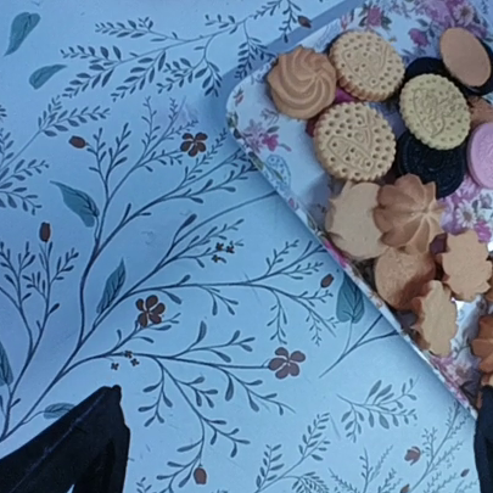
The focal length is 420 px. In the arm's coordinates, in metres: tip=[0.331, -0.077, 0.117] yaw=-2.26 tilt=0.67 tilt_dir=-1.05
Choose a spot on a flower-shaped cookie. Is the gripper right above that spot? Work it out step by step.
Flower-shaped cookie: at (407, 214)
Spot straight below the gripper: (239, 345)
Offset right in the picture: about 0.081 m
Offset up in the picture: about 0.067 m
Picture right, in the arm's axes = (cos(yaw), sin(yaw)) = (cos(-2.26), sin(-2.26)) = (-0.636, -0.772)
Picture up, in the arm's axes = (-sin(yaw), cos(yaw)) = (0.772, -0.636)
Move = offset right * picture right + offset up * picture up = 0.081 * (-0.636, -0.772) + 0.067 * (0.772, -0.636) = (0.000, -0.105) m
Target = tip + move = (0.331, -0.077) + (0.000, -0.105) = (0.331, -0.182) m
Distance to move = sqrt(0.000^2 + (-0.105)^2) = 0.105 m
Lined up (within 0.02 m)? 0.105 >= 0.02, so no
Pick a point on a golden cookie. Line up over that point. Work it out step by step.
Golden cookie: at (353, 135)
Spot straight below the gripper: (239, 345)
Offset right in the picture: about 0.058 m
Offset up in the picture: about 0.112 m
Picture right, in the arm's axes = (cos(yaw), sin(yaw)) = (cos(-2.26), sin(-2.26)) = (-0.636, -0.772)
Picture up, in the arm's axes = (-sin(yaw), cos(yaw)) = (0.772, -0.636)
Move = offset right * picture right + offset up * picture up = 0.058 * (-0.636, -0.772) + 0.112 * (0.772, -0.636) = (0.050, -0.116) m
Target = tip + move = (0.331, -0.077) + (0.050, -0.116) = (0.381, -0.193) m
Distance to move = sqrt(0.050^2 + (-0.116)^2) = 0.126 m
Lined up to begin with (within 0.02 m)? 0.126 >= 0.02, so no
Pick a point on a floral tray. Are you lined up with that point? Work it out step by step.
Floral tray: at (413, 11)
Spot straight below the gripper: (239, 345)
Offset right in the picture: about 0.116 m
Offset up in the picture: about 0.220 m
Picture right, in the arm's axes = (cos(yaw), sin(yaw)) = (cos(-2.26), sin(-2.26)) = (-0.636, -0.772)
Picture up, in the arm's axes = (-sin(yaw), cos(yaw)) = (0.772, -0.636)
Move = offset right * picture right + offset up * picture up = 0.116 * (-0.636, -0.772) + 0.220 * (0.772, -0.636) = (0.096, -0.229) m
Target = tip + move = (0.331, -0.077) + (0.096, -0.229) = (0.427, -0.306) m
Distance to move = sqrt(0.096^2 + (-0.229)^2) = 0.248 m
Lined up (within 0.02 m)? 0.248 >= 0.02, so no
